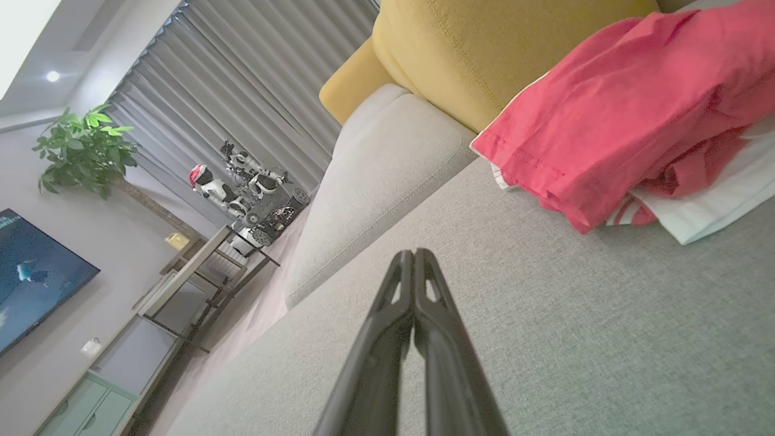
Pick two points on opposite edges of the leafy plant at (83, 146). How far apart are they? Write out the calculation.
Physical size ≈ 63.6 cm
Edge pixels: (81, 116), (88, 191)
Size in pixels = sqrt((88 - 81)^2 + (191 - 116)^2) = 75 px
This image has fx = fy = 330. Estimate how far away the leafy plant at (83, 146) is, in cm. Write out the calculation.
Depth = focal length * physical size / size in pixels = 330 * 63.6 / 75 = 279.8 cm
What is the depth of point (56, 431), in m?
1.56
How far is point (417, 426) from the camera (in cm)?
20.2
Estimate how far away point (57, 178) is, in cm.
260.4
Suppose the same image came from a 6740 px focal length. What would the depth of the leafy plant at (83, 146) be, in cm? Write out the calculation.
Depth = focal length * physical size / size in pixels = 6740 * 63.6 / 75 = 5715.5 cm
